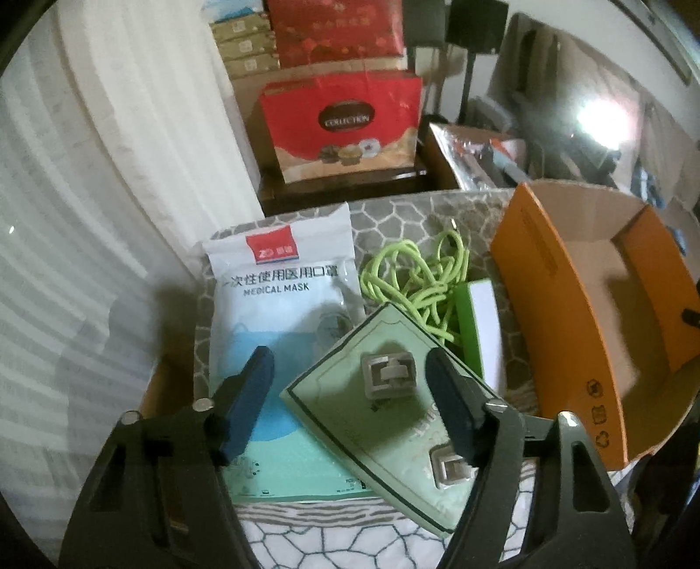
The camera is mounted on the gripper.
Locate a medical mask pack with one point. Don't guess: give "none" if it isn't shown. x=280, y=280
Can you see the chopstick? No.
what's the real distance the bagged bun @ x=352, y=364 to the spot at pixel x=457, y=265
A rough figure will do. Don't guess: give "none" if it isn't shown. none
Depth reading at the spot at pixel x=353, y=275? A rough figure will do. 10 in.
